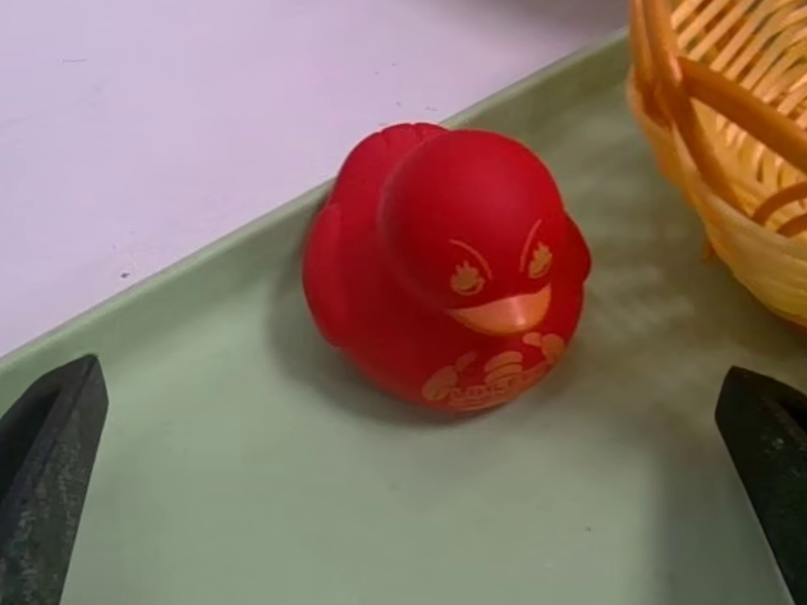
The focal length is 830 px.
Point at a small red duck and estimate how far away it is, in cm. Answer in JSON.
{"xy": [446, 259], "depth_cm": 11.3}
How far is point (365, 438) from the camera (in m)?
0.139
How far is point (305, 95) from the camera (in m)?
0.192
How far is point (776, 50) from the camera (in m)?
0.146
